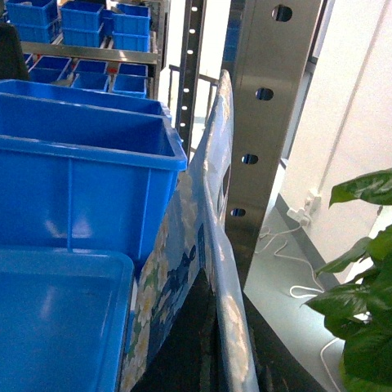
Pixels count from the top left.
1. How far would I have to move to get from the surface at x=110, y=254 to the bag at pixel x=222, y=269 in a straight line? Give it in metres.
0.382 m
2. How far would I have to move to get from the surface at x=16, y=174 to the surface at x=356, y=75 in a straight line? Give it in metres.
1.450 m
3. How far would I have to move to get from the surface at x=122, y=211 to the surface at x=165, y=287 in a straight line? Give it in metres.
0.300 m
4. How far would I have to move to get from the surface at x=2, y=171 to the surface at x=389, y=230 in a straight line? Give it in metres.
0.924 m
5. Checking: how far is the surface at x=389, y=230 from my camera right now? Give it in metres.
0.900 m
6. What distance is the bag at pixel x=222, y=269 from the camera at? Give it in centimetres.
8.4 cm
